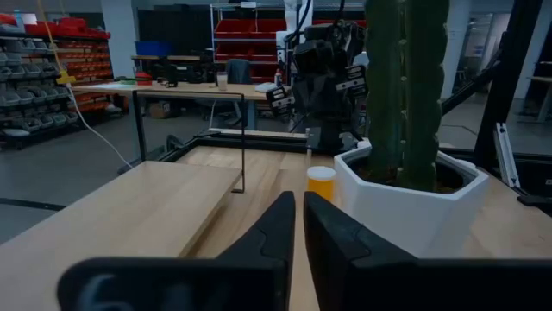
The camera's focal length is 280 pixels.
> The spot at x=103, y=123: more than 7200 mm from the lens or not?
No.
> Looking at this photo, is the spot at x=19, y=35 farther from the camera than the spot at x=330, y=267?
Yes.
> Depth estimate for the spot at x=327, y=89, please. Use millimetres.
501
> At what distance from the camera does the spot at x=216, y=199 appear in millimetres?
405
> I'd like the distance from the camera to the spot at x=34, y=206. Use millimetres.
2157
> what depth is the spot at x=225, y=139 at
Use millimetres.
796
